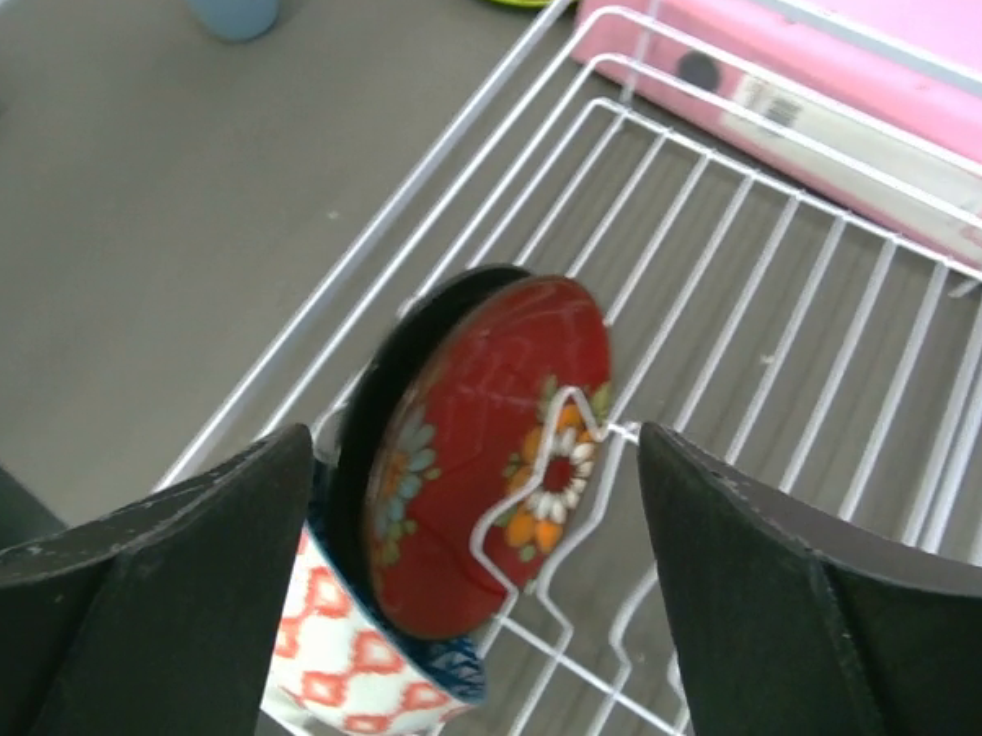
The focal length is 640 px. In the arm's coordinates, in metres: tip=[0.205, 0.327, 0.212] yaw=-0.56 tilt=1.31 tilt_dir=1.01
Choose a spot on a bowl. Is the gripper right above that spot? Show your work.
Bowl: pixel (348, 671)
Where the gripper would land: (478, 534)
Gap right in the picture: about -0.039 m
Gap up in the picture: about -0.052 m
Picture right, in the arm's axes = (cos(yaw), sin(yaw)) = (cos(-0.56), sin(-0.56)) = (0.847, -0.531)
Picture up, in the arm's axes = (-sin(yaw), cos(yaw)) = (0.531, 0.847)
Move = gap right * picture right + gap up * picture up = -0.039 * (0.847, -0.531) + (-0.052) * (0.531, 0.847) = (-0.061, -0.023) m
Goal = tip + move = (0.205, 0.327) + (-0.061, -0.023) = (0.144, 0.304) m
Distance to move = sqrt((-0.061)^2 + (-0.023)^2) = 0.065 m
Lined up (within 0.02 m)? 0.065 >= 0.02, so no
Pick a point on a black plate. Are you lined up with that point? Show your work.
Black plate: pixel (410, 345)
Where the gripper would land: (478, 534)
Gap right in the picture: about -0.024 m
Gap up in the picture: about 0.050 m
Picture right, in the arm's axes = (cos(yaw), sin(yaw)) = (cos(-0.56), sin(-0.56)) = (0.847, -0.531)
Picture up, in the arm's axes = (-sin(yaw), cos(yaw)) = (0.531, 0.847)
Move = gap right * picture right + gap up * picture up = -0.024 * (0.847, -0.531) + 0.050 * (0.531, 0.847) = (0.006, 0.055) m
Goal = tip + move = (0.205, 0.327) + (0.006, 0.055) = (0.211, 0.382) m
Distance to move = sqrt(0.006^2 + 0.055^2) = 0.055 m
Lined up (within 0.02 m)? 0.055 >= 0.02, so no
